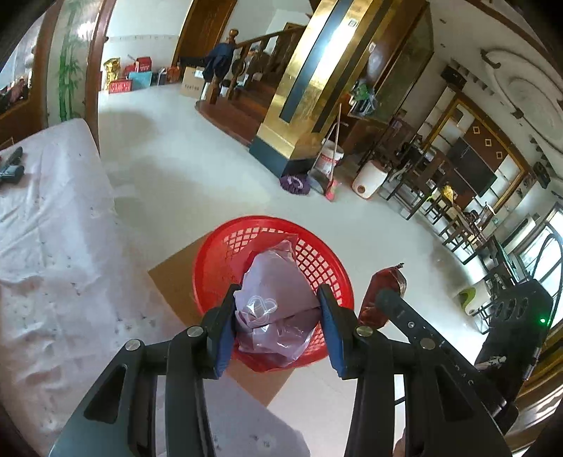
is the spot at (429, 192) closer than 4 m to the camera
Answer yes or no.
Yes.
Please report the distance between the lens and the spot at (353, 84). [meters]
About 1.53 m.
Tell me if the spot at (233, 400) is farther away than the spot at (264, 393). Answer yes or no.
No.
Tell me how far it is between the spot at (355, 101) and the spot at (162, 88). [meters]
About 3.15 m.
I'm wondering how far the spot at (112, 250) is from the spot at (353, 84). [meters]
About 2.09 m.
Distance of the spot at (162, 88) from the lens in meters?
About 2.67 m.
